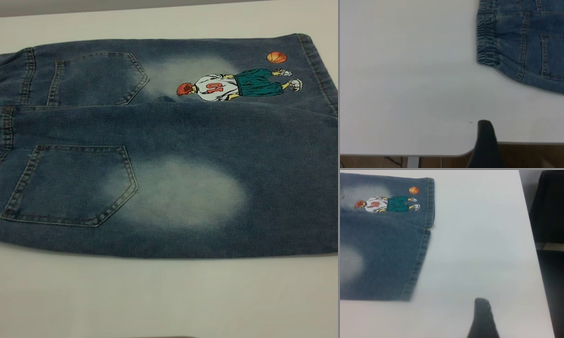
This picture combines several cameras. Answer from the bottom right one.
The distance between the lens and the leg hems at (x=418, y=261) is 463 mm.
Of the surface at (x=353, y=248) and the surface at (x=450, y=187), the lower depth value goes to the surface at (x=353, y=248).
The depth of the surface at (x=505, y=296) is 427 mm.
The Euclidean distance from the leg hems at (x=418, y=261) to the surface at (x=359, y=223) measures 174 mm.
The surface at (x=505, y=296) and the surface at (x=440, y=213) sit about 261 mm from each other.
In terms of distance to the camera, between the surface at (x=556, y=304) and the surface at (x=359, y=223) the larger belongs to the surface at (x=556, y=304).
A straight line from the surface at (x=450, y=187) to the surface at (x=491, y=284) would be 309 mm long.
